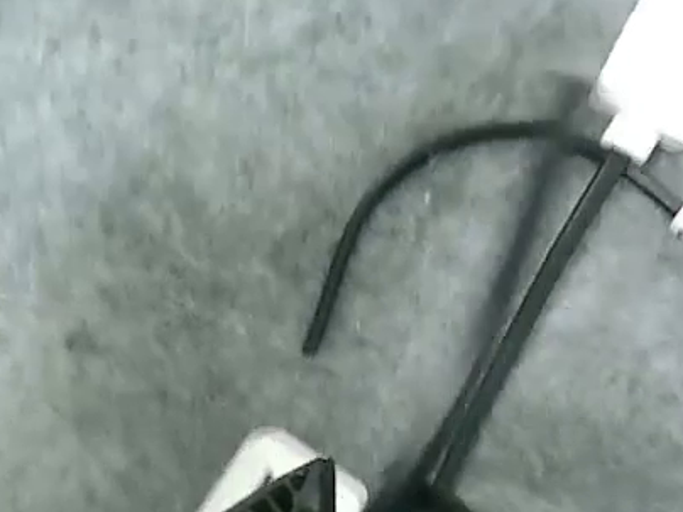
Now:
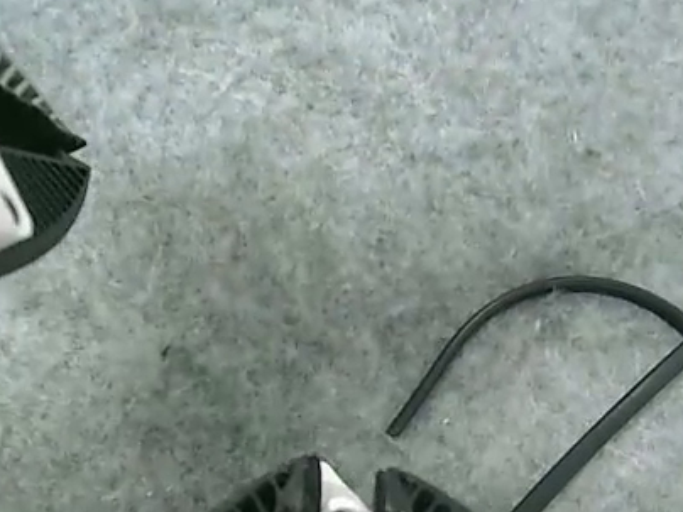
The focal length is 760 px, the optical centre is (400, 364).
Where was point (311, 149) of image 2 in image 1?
[147, 94]
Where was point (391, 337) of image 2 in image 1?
[282, 259]
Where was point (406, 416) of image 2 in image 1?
[318, 331]
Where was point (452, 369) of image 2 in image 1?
[350, 270]
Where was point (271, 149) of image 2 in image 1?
[107, 108]
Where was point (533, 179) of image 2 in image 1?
[384, 41]
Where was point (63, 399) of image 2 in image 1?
out of view
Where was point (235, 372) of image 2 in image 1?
[142, 340]
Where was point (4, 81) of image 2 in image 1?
out of view
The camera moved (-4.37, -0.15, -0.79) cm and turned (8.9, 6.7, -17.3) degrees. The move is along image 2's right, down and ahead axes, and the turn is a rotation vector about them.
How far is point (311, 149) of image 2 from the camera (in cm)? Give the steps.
Same point in image 1: (147, 94)
Lens distortion: small
With the camera's turn undone = (147, 94) rotated by (-8.9, -6.7, 17.3) degrees = (136, 137)
Parallax in x = 136 - 311 = -175 px
Pixels from centre = 136 - 400 = -264 px
Depth = (focal length * move right - pixels from centre * move ahead) / parallax = (760 * (-4.37) - (-264) * (-0.79)) / (-175) = (-3321.2 - 208.56) / (-175) = -3529.76 / (-175) = 20.2 cm
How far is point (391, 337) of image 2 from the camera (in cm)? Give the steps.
Same point in image 1: (282, 259)
Lens distortion: small
With the camera's turn undone = (282, 259) rotated by (-8.9, -6.7, 17.3) degrees = (212, 331)
Parallax in x = 212 - 391 = -179 px
Pixels from centre = 212 - 400 = -188 px
Depth = (focal length * move right - pixels from centre * move ahead) / parallax = (760 * (-4.37) - (-188) * (-0.79)) / (-179) = (-3321.2 - 148.52) / (-179) = -3469.72 / (-179) = 19.4 cm
